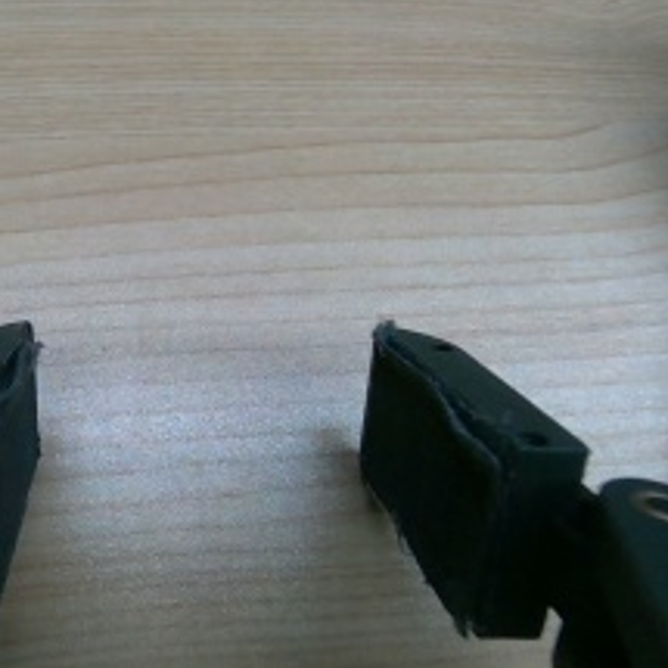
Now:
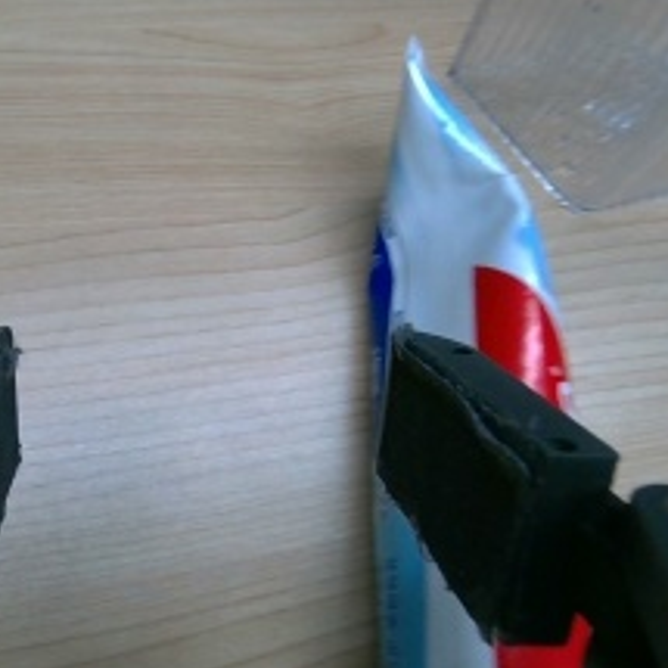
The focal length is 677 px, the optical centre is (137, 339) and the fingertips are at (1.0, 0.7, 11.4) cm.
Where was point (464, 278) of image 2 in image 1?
out of view
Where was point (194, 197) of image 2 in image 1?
[439, 104]
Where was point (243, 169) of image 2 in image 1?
[506, 71]
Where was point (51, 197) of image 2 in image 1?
[240, 98]
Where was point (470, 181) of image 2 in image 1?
out of view
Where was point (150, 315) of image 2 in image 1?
[385, 258]
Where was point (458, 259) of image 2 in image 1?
out of view
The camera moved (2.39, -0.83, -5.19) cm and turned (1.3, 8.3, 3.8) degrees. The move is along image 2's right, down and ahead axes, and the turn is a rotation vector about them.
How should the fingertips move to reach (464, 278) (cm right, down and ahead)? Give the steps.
In image 1: out of view, so can't triangulate
Depth by eye ≈ 16.2 cm
Right of the camera = (x − centre x) × depth ÷ focal length = (464 − 137) × 16.2 ÷ 677 = 7.8 cm
Down from the camera = (y − centre y) × depth ÷ focal length = (278 − 339) × 16.2 ÷ 677 = -1.5 cm
Offset = (right, down, depth) − fingertips = (7.8, -1.5, 16.2) − (1.0, 0.7, 11.4) = (6.8, -2.2, 4.8) cm
If I closed now, would that point be between the fingertips? no
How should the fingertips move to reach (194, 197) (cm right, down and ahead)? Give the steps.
In image 1: (439, 104)
Lens distortion: small
Without the rotation = (439, 104) rotated by (-1.3, -8.3, -3.8) degrees = (312, 117)
Parallax in x = 312 − 194 = 118 px
Pixels from centre = 312 − 137 = 175 px
Depth = (focal length × move right − pixels from centre × move ahead) ÷ parallax = (677 × 2.39 − 175 × (-5.19)) ÷ 118 = (1618.03 − (-908.25)) ÷ 118 = 2526.28 ÷ 118 = 21.4 cm
Right of the camera = (x − centre x) × depth ÷ focal length = (194 − 137) × 21.4 ÷ 677 = 1.8 cm
Down from the camera = (y − centre y) × depth ÷ focal length = (197 − 339) × 21.4 ÷ 677 = -4.5 cm
Offset = (right, down, depth) − fingertips = (1.8, -4.5, 21.4) − (1.0, 0.7, 11.4) = (0.8, -5.2, 10.0) cm
If I closed now, would that point be between the fingertips? no
